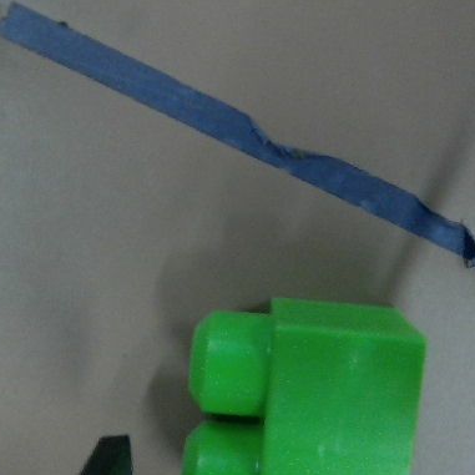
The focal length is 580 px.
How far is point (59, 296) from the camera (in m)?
0.170
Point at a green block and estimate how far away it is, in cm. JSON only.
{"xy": [318, 378], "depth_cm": 14.0}
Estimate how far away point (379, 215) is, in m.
0.170
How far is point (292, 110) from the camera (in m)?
0.165
